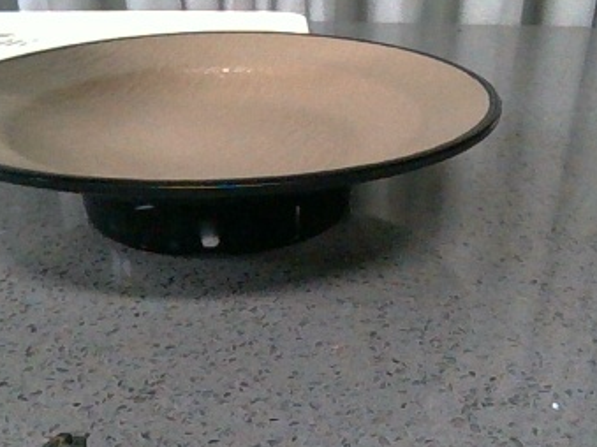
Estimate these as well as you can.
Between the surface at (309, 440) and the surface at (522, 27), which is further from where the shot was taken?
surface at (522, 27)

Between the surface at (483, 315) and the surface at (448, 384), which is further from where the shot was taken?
surface at (483, 315)

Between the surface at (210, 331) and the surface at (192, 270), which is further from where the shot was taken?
surface at (192, 270)

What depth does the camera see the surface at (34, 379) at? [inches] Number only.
7.5

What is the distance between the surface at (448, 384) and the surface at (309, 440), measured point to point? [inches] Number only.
1.8

